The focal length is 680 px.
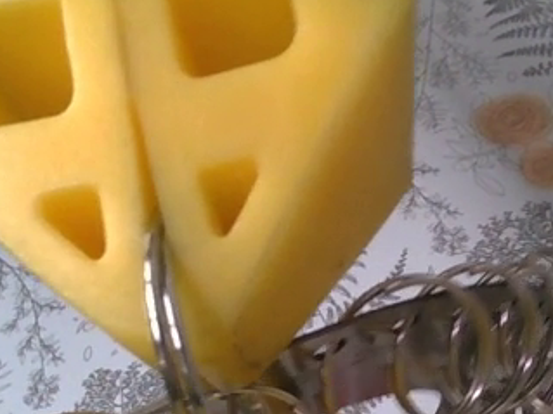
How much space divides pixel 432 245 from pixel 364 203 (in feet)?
0.840

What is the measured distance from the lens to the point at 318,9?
5.7cm

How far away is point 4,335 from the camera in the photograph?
0.346 metres

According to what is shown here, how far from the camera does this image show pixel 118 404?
0.978ft

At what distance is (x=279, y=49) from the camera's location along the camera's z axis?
66mm

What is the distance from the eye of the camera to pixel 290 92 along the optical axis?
0.056 meters

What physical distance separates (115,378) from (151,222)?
0.272m

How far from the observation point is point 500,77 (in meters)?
0.383

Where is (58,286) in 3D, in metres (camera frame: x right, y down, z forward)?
(-0.018, 0.007, 0.056)

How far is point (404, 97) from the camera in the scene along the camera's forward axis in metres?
0.062

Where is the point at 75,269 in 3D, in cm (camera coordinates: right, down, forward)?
(-1.6, 0.5, 5.6)

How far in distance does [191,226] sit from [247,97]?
11 mm

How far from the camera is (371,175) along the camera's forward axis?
0.064 metres

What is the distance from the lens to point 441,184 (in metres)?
0.338

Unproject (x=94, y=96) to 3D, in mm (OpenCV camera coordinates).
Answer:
(-15, -9, 57)

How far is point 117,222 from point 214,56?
0.063ft
